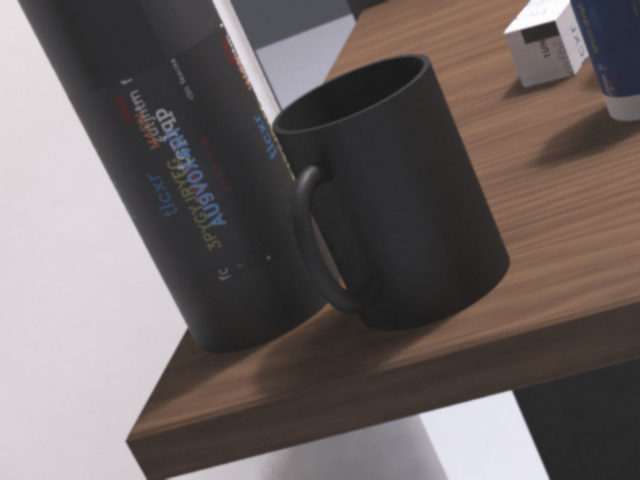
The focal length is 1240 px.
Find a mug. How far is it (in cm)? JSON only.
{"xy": [388, 197], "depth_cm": 56.4}
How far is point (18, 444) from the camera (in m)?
0.761
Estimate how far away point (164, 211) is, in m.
0.623
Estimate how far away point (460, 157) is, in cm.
58.2
